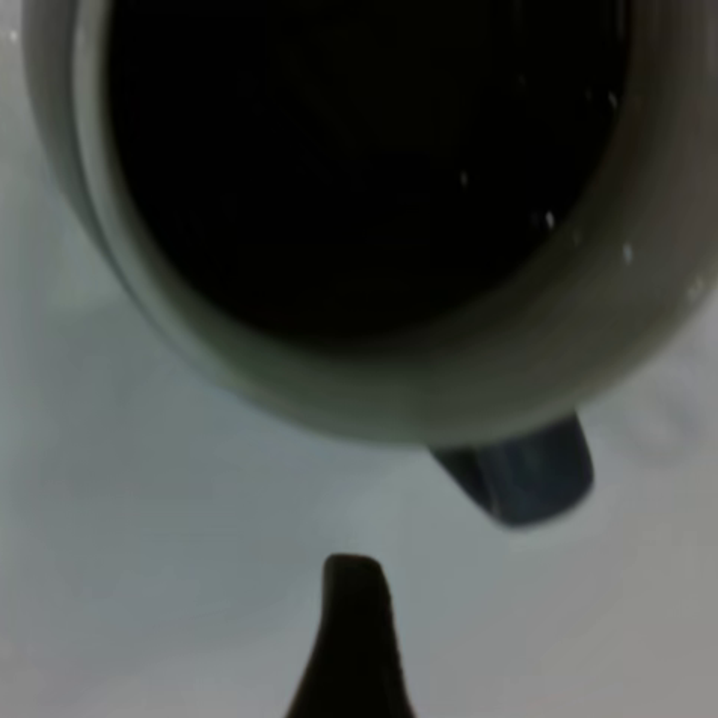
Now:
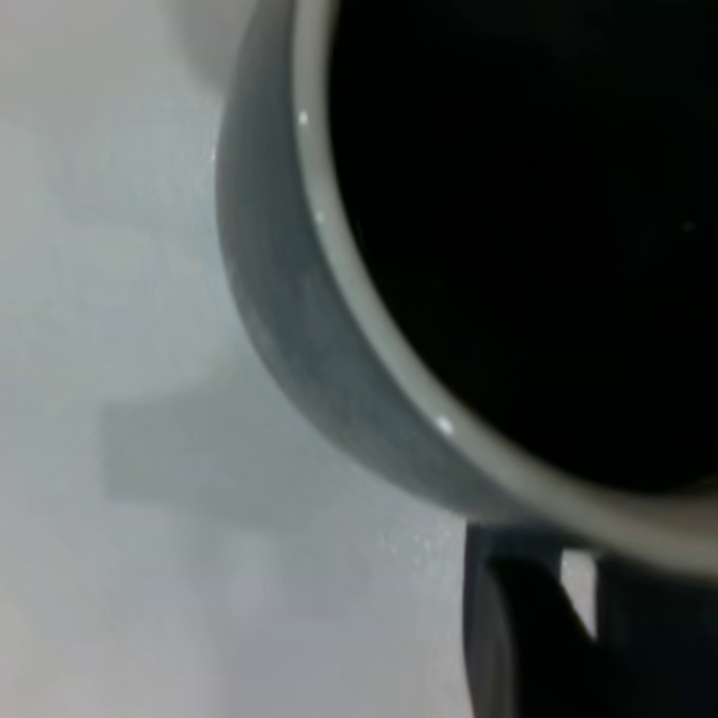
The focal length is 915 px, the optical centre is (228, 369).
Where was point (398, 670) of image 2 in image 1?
out of view
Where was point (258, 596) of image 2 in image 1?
out of view
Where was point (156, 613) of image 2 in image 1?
out of view
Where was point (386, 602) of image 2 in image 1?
out of view
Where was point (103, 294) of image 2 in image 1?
out of view
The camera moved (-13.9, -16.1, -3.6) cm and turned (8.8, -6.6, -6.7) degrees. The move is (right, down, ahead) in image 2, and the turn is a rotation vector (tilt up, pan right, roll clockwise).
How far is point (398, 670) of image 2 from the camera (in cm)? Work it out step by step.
Same point in image 1: out of view, so can't triangulate
Estimated depth: about 21.0 cm
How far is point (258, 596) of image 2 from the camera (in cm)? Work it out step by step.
Same point in image 1: out of view, so can't triangulate
Estimated depth: about 20.4 cm
